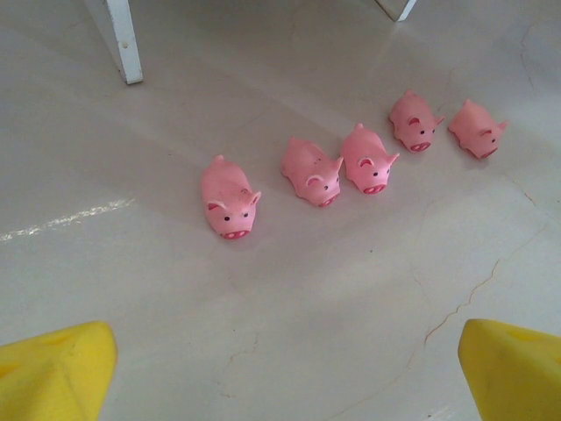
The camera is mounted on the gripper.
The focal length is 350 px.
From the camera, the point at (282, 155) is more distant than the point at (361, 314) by 3.9 centimeters.
